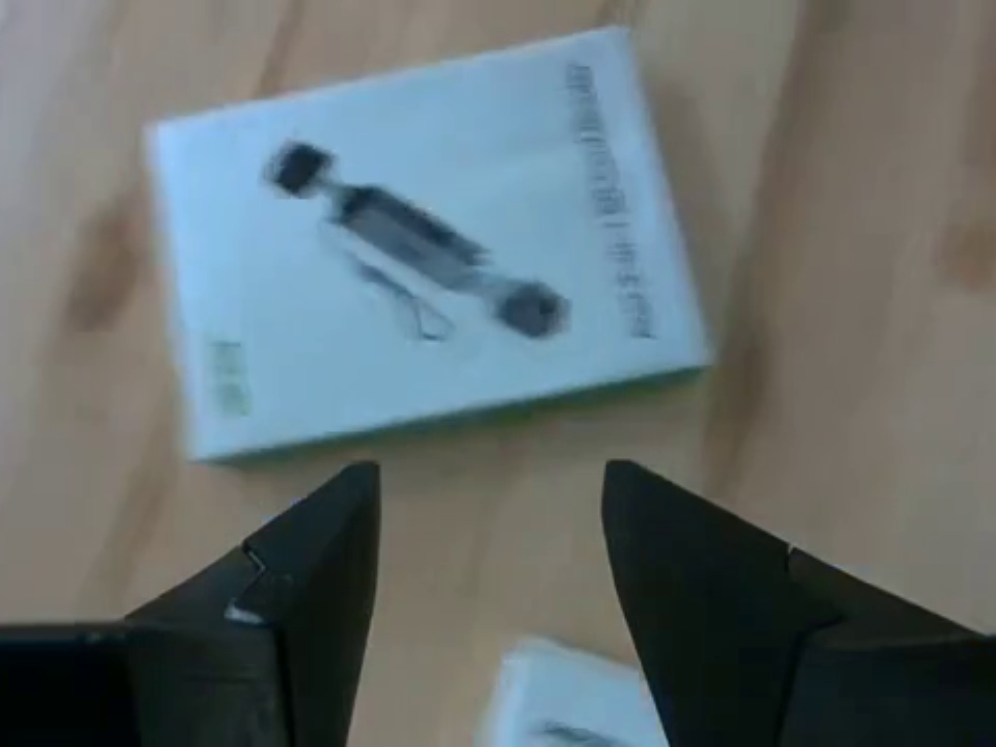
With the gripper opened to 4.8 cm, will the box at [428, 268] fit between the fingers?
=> No.
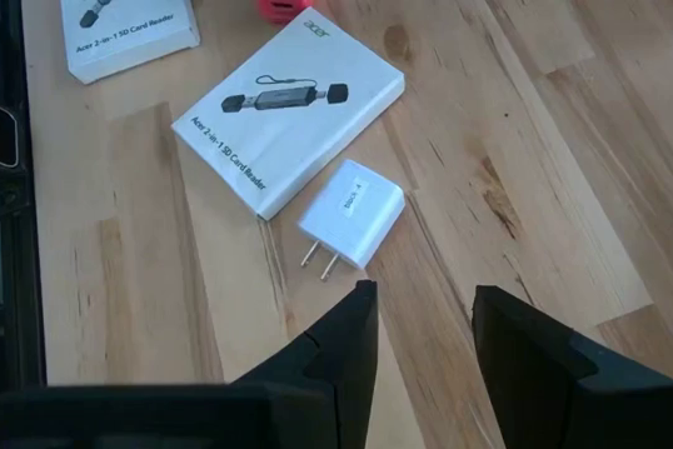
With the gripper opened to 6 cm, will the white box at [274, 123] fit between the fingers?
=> No.
